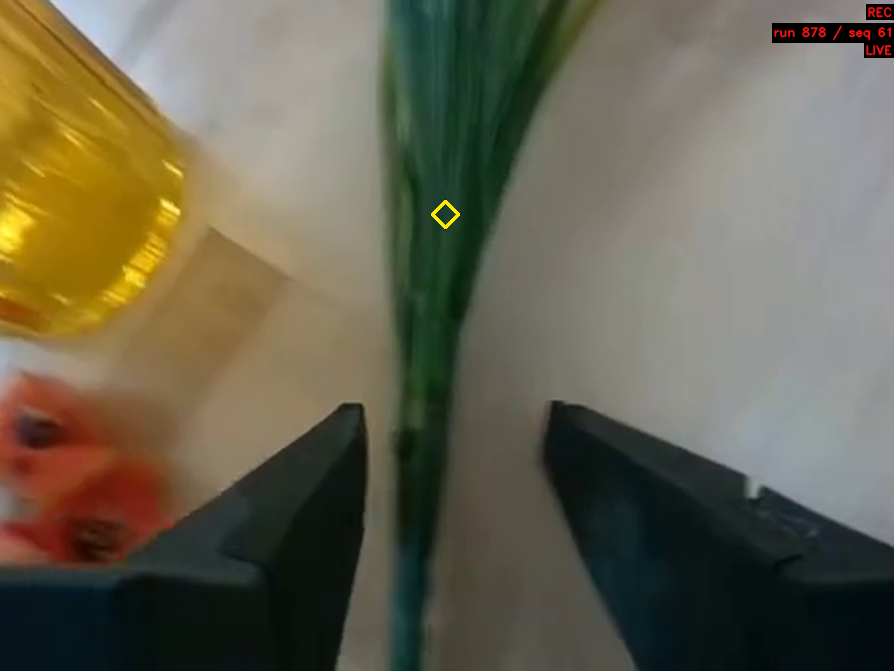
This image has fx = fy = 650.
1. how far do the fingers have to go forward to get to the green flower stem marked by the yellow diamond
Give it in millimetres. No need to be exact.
8 mm
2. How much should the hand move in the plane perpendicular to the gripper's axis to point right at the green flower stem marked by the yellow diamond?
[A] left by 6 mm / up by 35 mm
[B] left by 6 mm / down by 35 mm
A
